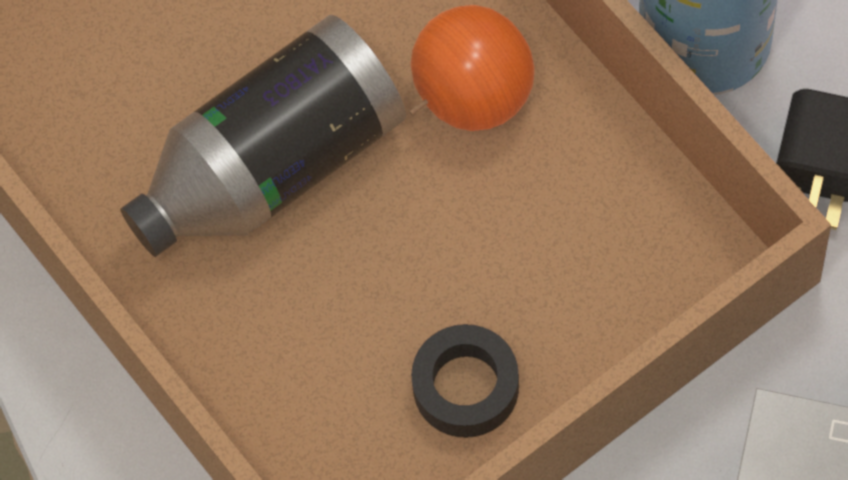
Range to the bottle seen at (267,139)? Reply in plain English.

Roughly 1.6 m.

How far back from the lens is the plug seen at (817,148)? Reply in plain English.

Approximately 1.6 m.

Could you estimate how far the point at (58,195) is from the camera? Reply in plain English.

Looks like 1.7 m.

